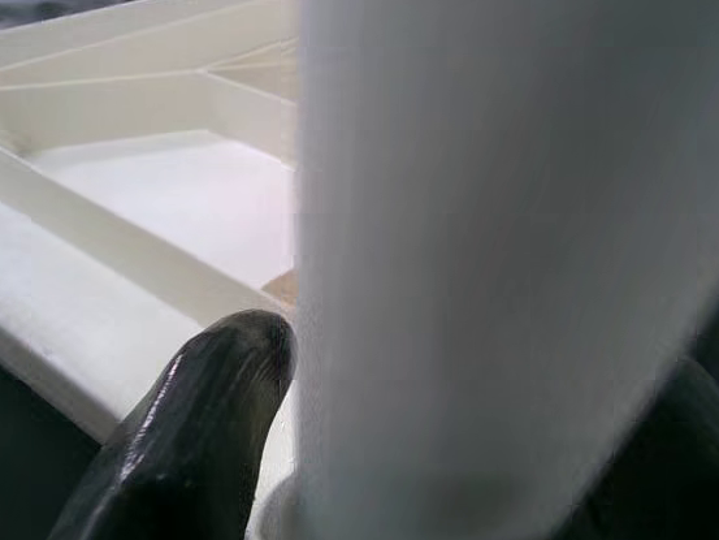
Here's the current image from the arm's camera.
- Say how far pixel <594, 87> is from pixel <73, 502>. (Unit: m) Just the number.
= 0.069
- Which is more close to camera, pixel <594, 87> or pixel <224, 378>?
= pixel <594, 87>
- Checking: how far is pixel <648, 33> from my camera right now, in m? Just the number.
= 0.041
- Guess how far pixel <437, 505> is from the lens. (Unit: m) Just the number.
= 0.061
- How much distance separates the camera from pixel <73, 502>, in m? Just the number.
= 0.060
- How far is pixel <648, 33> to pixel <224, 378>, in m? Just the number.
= 0.059
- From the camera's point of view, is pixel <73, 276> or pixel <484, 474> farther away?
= pixel <73, 276>
